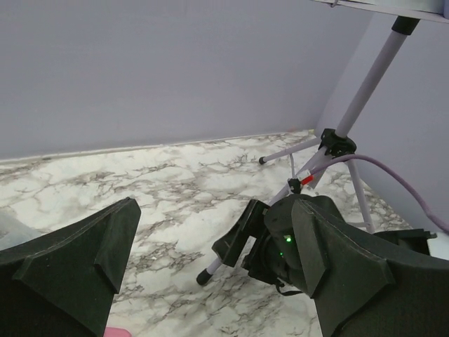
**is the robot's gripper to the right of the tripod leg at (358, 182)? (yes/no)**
no

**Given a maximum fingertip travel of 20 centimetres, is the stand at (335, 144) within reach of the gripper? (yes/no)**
no

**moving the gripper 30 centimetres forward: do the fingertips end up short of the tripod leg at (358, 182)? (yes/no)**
no

